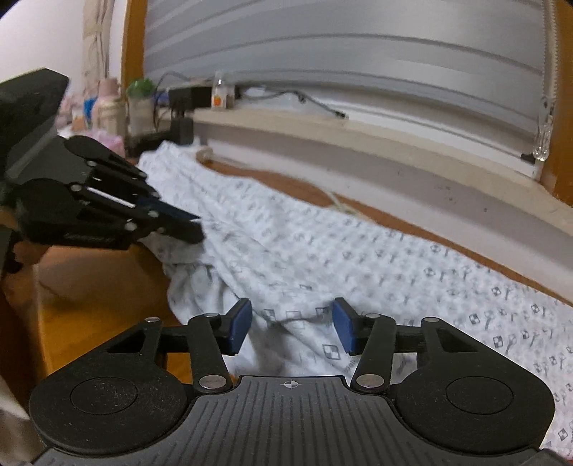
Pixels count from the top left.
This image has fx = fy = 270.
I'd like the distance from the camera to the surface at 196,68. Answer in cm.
64.1
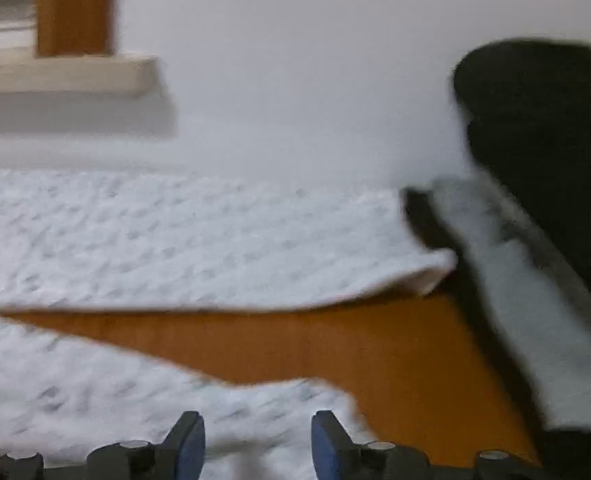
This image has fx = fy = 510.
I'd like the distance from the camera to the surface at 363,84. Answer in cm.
43.7
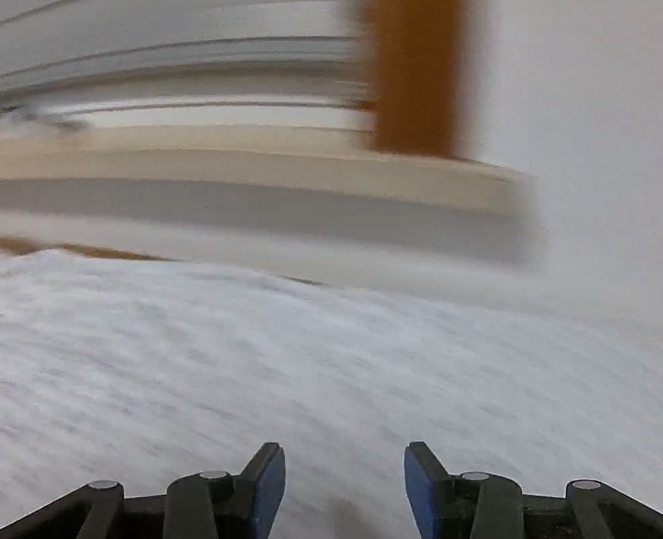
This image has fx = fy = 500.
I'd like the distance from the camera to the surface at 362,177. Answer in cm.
33.6
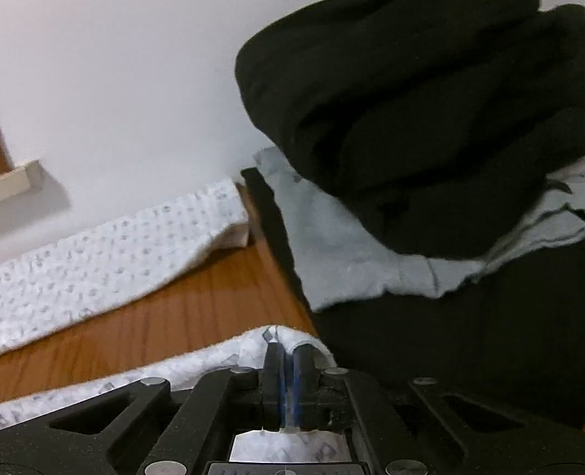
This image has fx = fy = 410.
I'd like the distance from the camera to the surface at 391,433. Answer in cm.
6.6
